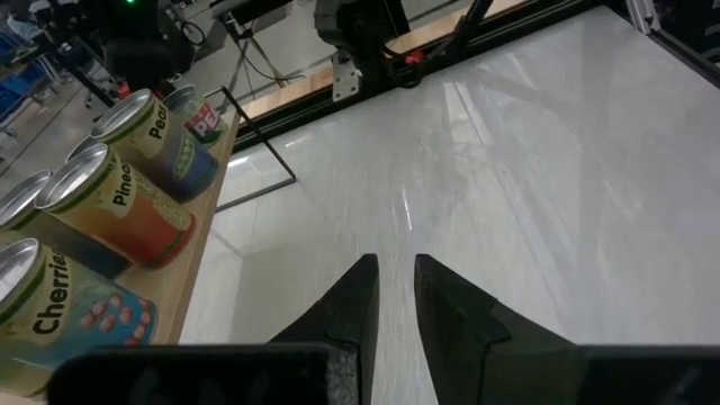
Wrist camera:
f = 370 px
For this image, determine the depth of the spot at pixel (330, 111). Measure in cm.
65.8 centimeters.
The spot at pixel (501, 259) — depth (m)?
0.359 meters.
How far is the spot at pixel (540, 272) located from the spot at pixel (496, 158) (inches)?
6.3 inches.
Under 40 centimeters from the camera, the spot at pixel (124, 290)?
Yes.
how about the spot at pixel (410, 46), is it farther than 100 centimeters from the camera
No.
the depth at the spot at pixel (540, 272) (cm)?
33.5 centimeters.
